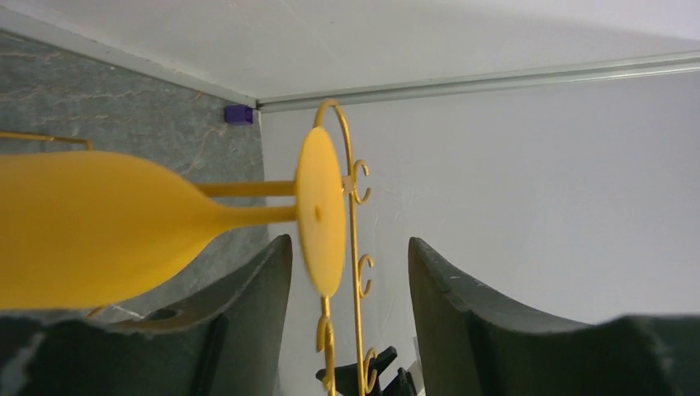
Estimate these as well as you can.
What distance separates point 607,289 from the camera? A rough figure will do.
28 inches.
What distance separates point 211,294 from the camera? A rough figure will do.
3 inches.
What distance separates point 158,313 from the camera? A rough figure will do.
3 inches.
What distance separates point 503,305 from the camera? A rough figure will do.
3 inches.
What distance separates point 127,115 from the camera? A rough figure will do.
18 inches.
